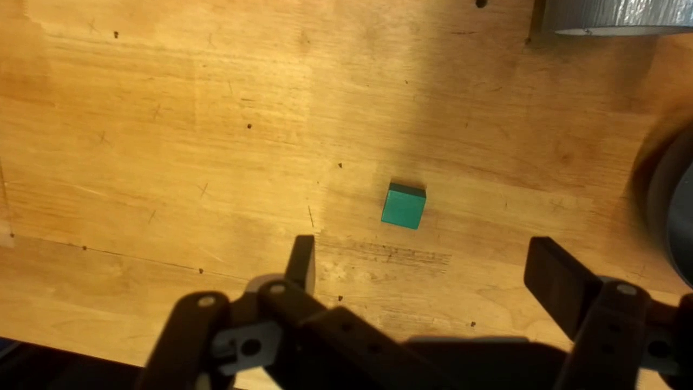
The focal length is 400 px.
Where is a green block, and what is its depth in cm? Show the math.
Location: (404, 207)
Edge pixels: (399, 225), (409, 185)
Size in the image = √((409 - 399)² + (225 - 185)²) = 41 px
Physical size ≈ 3.7 cm
Distance = focal length · physical size / size in the image = 400 · 3.7 / 41 = 36.1 cm
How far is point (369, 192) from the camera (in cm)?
37.8
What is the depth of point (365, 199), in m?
0.381
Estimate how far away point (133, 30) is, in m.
0.358
